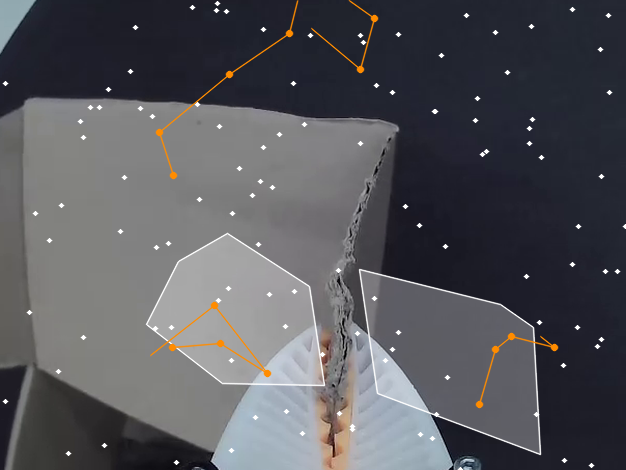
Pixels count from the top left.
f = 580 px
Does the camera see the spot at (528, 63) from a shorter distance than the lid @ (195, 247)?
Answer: No.
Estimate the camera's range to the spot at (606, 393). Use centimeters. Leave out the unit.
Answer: 24
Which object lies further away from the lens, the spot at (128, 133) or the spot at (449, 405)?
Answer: spot at (449, 405)
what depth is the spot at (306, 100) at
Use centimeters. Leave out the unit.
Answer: 36
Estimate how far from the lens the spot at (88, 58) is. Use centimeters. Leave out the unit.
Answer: 47
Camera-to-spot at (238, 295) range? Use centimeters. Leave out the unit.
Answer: 20
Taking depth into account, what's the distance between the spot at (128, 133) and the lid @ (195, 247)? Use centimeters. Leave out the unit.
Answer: 6
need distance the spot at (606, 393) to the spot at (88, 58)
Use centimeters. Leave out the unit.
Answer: 49
